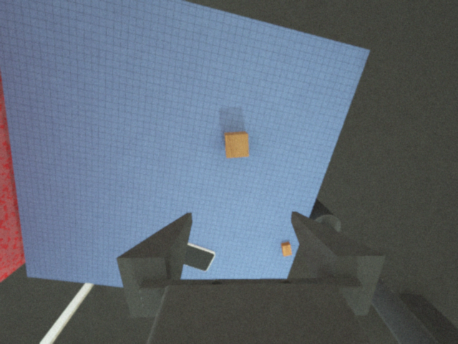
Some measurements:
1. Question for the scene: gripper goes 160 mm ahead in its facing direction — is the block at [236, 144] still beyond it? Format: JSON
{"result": true}
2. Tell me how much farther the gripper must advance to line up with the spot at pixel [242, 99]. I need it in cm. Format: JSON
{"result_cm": 34.3}
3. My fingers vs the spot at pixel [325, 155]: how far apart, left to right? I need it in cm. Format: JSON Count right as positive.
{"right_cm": 23.8}
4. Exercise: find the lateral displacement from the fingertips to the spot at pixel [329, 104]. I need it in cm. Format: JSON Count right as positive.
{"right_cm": 23.0}
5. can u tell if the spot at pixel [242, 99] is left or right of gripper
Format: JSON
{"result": "right"}
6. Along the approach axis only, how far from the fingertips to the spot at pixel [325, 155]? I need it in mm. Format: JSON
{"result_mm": 350}
